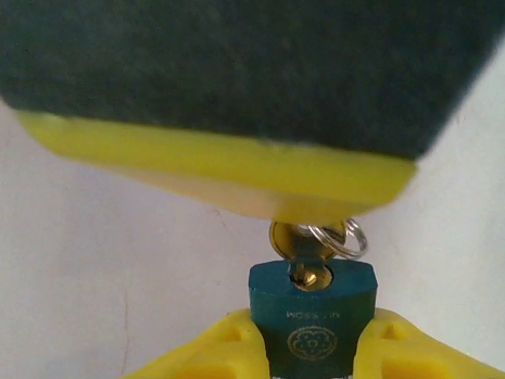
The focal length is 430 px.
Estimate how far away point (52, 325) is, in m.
0.358
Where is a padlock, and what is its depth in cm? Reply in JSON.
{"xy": [312, 306], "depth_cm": 7.8}
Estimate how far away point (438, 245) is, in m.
0.188
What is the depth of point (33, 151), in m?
0.389
